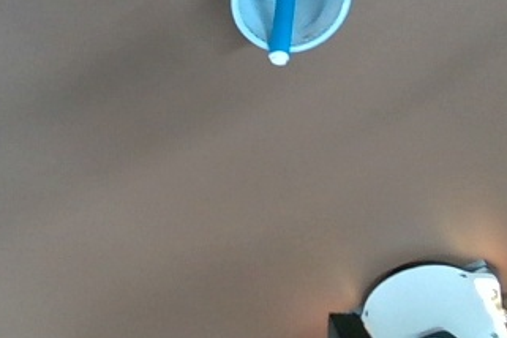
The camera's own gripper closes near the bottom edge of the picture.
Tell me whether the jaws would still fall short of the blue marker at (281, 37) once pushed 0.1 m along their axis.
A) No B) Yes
B
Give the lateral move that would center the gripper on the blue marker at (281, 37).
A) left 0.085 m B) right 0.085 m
B
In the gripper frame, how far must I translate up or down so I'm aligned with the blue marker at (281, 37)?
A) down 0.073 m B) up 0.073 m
B
